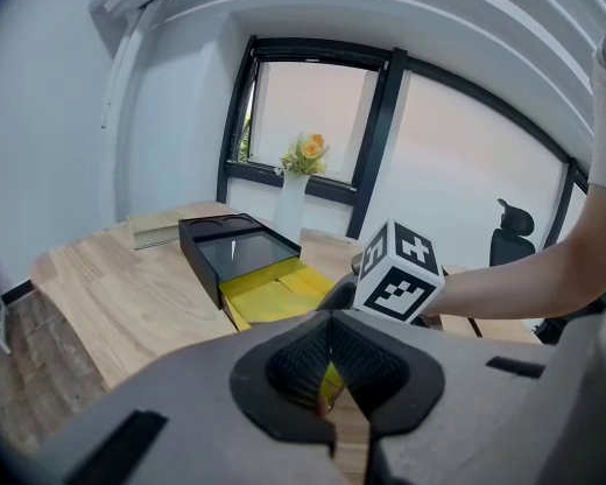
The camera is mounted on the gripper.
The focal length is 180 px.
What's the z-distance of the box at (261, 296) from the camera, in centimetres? 34.9 centimetres
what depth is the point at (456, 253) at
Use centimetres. 93.2 centimetres
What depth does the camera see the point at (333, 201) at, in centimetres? 99.6 centimetres
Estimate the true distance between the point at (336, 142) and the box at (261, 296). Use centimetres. 97.7 centimetres
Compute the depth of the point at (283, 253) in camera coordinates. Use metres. 0.415 metres
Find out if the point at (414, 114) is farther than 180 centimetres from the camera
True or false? false
